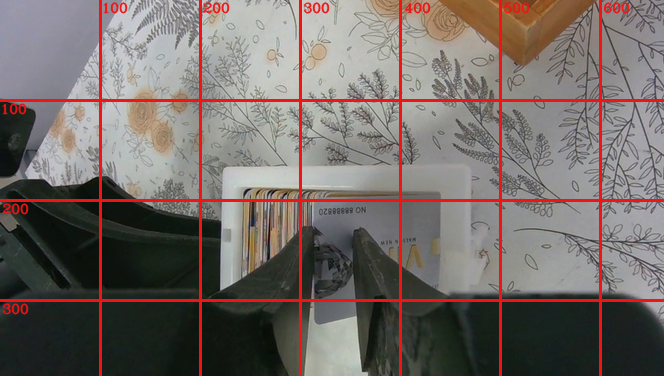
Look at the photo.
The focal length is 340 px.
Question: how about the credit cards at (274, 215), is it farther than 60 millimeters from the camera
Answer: Yep

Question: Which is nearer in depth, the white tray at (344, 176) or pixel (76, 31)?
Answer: The white tray at (344, 176)

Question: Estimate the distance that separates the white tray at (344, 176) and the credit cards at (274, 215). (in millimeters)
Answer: 38 millimeters

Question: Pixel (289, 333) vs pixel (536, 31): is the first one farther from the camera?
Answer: Nope

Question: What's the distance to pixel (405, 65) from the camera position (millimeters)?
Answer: 211 millimeters

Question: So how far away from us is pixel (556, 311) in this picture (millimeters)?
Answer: 32 millimeters

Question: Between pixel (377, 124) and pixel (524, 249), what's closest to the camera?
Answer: Pixel (524, 249)

